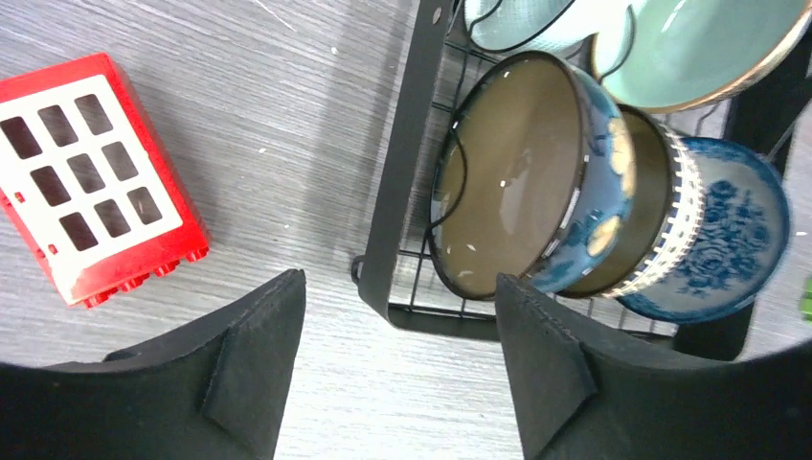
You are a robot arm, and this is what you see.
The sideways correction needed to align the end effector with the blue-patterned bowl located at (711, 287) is 0.19 m right.
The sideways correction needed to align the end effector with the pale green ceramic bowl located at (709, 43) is 0.19 m right.
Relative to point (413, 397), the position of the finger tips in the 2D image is higher.
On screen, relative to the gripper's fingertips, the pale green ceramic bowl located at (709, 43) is higher.
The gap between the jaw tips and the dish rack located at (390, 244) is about 0.06 m.
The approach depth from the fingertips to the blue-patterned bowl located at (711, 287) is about 0.05 m.
